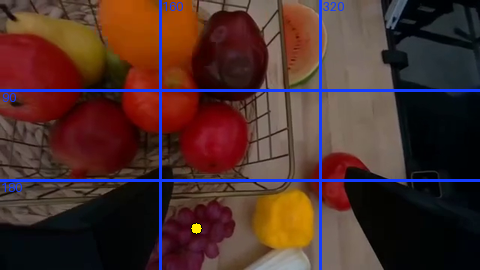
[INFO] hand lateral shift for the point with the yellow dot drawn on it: Left 59 mm.
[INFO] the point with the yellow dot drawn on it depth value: 264 mm.
